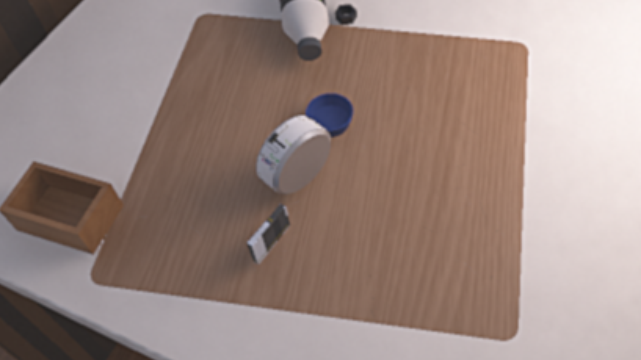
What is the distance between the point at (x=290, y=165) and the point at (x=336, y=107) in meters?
0.139

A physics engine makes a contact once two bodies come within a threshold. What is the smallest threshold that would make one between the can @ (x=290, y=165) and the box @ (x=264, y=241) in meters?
0.020

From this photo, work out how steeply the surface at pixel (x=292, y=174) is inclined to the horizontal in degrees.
90

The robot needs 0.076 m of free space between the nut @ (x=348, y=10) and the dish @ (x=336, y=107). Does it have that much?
yes

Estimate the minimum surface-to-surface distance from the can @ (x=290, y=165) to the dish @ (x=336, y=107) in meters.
0.014

